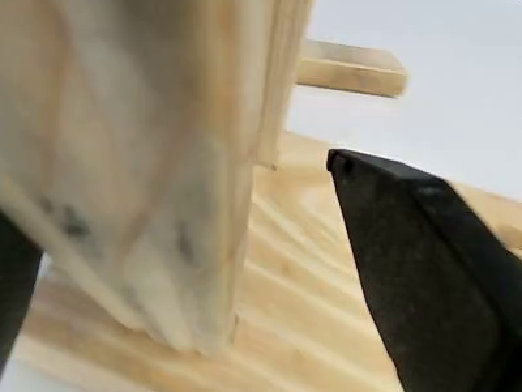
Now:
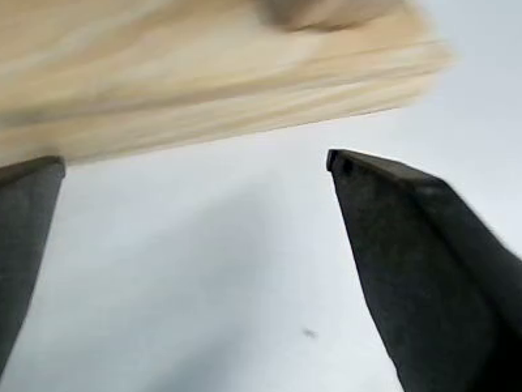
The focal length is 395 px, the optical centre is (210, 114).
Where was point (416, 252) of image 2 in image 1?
on the gripper
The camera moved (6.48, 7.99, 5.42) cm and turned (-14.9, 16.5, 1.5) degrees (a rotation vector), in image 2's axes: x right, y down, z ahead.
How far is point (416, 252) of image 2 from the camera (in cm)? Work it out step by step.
Match in image 1: it moves with the camera, so can't triangulate
Depth by eye ≈ 6.5 cm
